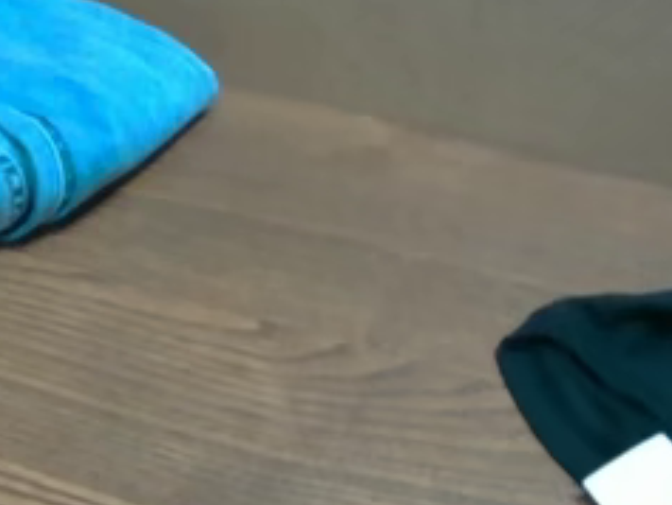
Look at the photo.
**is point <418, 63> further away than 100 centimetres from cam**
No.

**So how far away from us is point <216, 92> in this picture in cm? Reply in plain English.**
Roughly 58.0 centimetres.

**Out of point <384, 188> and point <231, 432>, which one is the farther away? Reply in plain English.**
Point <384, 188> is the farther one.

